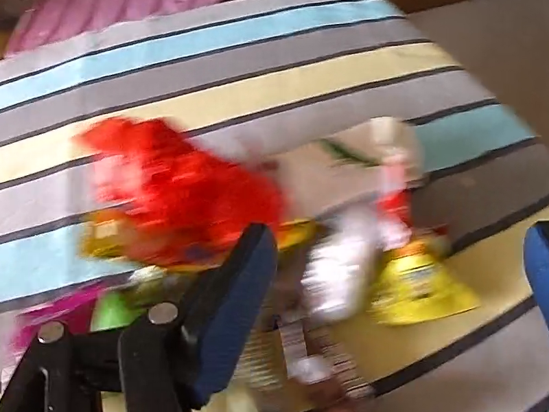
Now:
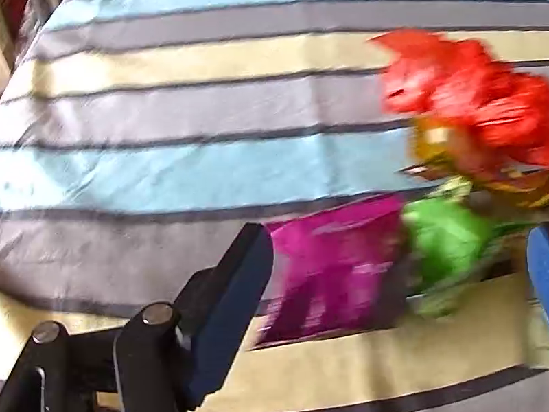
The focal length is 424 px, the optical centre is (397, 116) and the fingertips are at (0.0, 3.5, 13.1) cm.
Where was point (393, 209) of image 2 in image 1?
[91, 298]
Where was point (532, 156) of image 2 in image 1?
[209, 233]
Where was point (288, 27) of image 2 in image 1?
[62, 117]
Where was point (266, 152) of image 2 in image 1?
[30, 247]
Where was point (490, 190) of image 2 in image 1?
[175, 270]
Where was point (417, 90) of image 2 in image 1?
[107, 181]
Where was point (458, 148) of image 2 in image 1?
[128, 239]
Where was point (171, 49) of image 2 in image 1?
out of view
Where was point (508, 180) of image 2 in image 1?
[191, 261]
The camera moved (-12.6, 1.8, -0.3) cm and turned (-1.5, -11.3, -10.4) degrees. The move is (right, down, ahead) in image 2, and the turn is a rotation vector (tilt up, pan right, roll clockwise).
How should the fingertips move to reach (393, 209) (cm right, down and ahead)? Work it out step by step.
Match in image 1: (91, 298)
Lens distortion: too large to triangulate
Estimated depth ≈ 17.0 cm
Right of the camera = (x - centre x) × depth / focal length = (393 - 397) × 17.0 / 424 = -0.2 cm
Down from the camera = (y - centre y) × depth / focal length = (209 - 116) × 17.0 / 424 = 3.7 cm
Offset = (right, down, depth) - fingertips = (-0.2, 3.7, 17.0) - (0.0, 3.5, 13.1) = (-0.2, 0.2, 3.9) cm
Would the fingertips close on that exact spot? no
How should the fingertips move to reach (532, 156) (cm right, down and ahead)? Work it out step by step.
Match in image 1: (209, 233)
Lens distortion: too large to triangulate
Estimated depth ≈ 18.7 cm
Right of the camera ≈ 6.2 cm
Down from the camera ≈ 1.8 cm
Offset = (right, down, depth) - fingertips = (6.2, 1.8, 18.7) - (0.0, 3.5, 13.1) = (6.2, -1.7, 5.6) cm
Would the fingertips close on that exact spot? no
